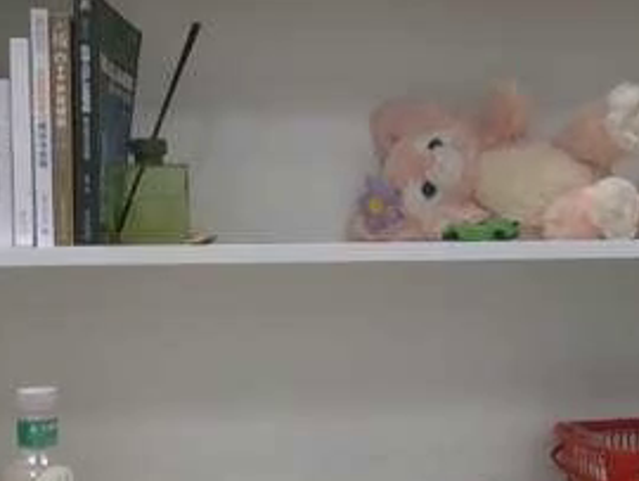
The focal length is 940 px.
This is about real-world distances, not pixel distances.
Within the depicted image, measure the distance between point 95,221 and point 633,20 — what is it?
2.414 feet

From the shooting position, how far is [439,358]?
3.901 feet

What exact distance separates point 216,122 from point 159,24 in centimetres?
13.4

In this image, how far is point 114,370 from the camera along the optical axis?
3.653 ft

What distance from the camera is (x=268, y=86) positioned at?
115.1 centimetres

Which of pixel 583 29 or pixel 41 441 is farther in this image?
pixel 583 29

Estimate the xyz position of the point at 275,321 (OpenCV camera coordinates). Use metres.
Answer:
(-0.056, 0.100, 1.151)

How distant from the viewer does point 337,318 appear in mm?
1165

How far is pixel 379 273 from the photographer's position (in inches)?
46.29

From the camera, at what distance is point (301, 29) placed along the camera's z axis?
115.8 centimetres

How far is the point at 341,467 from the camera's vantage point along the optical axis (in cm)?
116.5

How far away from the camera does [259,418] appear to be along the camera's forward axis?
1.15m

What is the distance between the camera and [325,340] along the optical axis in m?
1.16

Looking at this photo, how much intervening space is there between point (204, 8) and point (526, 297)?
539 millimetres

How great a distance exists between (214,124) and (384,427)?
43.2cm

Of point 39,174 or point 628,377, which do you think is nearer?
point 39,174

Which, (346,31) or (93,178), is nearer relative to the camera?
(93,178)

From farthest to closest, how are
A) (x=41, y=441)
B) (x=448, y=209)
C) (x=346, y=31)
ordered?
(x=346, y=31) → (x=448, y=209) → (x=41, y=441)

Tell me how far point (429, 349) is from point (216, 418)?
0.28 m

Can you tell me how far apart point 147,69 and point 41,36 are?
21.6 cm

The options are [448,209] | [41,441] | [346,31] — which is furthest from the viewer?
[346,31]

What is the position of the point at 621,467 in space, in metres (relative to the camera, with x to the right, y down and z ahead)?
(0.330, 0.252, 1.050)

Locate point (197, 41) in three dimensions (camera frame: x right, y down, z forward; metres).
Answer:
(-0.149, -0.240, 1.135)
